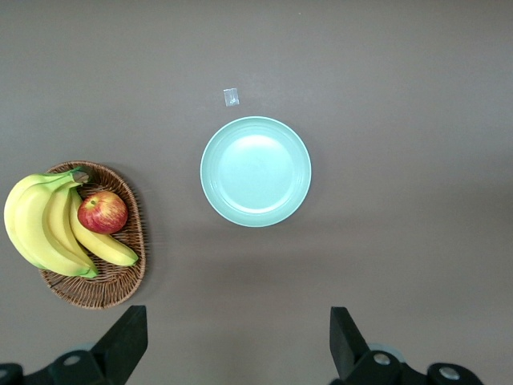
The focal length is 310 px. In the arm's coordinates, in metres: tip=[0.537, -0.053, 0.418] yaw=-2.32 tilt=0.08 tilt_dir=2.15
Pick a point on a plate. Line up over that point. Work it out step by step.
Plate: pixel (255, 172)
Going straight down, the gripper lands at: (257, 193)
Gap right in the picture ≈ -0.004 m
Gap up in the picture ≈ 0.039 m
Picture right, in the arm's axes = (cos(yaw), sin(yaw)) = (cos(-2.32), sin(-2.32)) = (-0.681, -0.732)
Picture up, in the arm's axes = (-sin(yaw), cos(yaw)) = (0.732, -0.681)
Move = gap right · picture right + gap up · picture up = -0.004 · (-0.681, -0.732) + 0.039 · (0.732, -0.681) = (0.031, -0.024) m
New position = tip + move = (0.537, -0.053) + (0.031, -0.024) = (0.568, -0.077) m
Length of the move = √(0.031² + (-0.024)²) = 0.039 m
Lined up already (within 0.02 m)? 0.039 ≥ 0.02, so no
